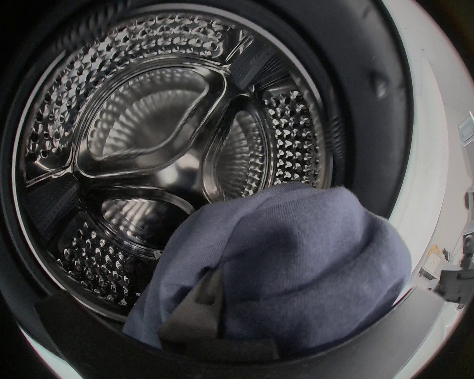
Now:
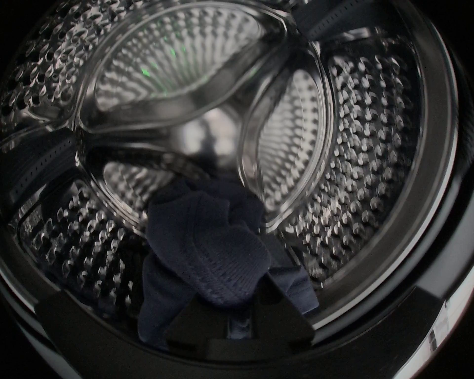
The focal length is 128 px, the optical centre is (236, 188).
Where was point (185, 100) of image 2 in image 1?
[160, 149]
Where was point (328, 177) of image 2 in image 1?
[276, 183]
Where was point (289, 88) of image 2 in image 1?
[233, 126]
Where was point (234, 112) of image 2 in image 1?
[195, 151]
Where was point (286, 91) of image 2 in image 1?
[230, 128]
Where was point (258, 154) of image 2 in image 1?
[216, 178]
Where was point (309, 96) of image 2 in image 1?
[251, 127]
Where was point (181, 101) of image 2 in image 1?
[157, 150]
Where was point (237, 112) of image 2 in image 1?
[197, 151]
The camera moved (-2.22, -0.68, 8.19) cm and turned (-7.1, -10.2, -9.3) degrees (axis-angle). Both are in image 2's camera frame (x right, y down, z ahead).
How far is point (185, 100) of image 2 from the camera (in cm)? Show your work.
In image 1: (160, 149)
Lens distortion: too large to triangulate
Estimated depth: about 13.4 cm
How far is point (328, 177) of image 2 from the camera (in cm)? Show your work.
In image 1: (276, 183)
Lens distortion: too large to triangulate
Estimated depth: about 24.7 cm
